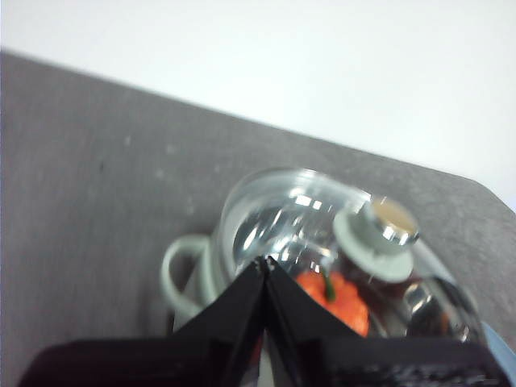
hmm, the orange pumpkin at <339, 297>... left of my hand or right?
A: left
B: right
B
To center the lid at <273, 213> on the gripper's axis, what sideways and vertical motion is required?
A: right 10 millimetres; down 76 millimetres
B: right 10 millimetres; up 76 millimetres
A
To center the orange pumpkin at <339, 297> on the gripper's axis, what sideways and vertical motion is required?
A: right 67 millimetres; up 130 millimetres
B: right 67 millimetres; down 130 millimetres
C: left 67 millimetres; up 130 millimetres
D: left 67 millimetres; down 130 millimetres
B
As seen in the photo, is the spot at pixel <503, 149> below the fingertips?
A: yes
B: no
B
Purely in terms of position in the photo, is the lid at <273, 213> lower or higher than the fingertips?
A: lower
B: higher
B
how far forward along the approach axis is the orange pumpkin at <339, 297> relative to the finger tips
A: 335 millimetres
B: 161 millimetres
B
